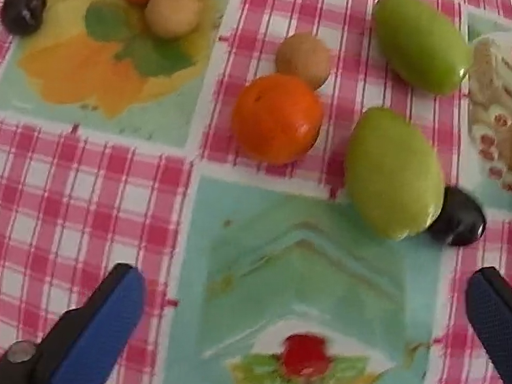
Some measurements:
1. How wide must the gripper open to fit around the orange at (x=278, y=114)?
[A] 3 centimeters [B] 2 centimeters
A
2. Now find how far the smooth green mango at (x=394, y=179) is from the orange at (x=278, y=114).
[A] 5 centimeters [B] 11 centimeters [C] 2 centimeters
A
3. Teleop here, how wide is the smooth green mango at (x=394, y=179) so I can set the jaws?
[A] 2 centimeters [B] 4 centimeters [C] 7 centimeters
B
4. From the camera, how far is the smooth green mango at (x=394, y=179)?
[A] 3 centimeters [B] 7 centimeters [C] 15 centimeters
C
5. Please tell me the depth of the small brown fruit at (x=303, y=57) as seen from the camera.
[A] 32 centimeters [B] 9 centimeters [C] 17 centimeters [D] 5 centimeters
C
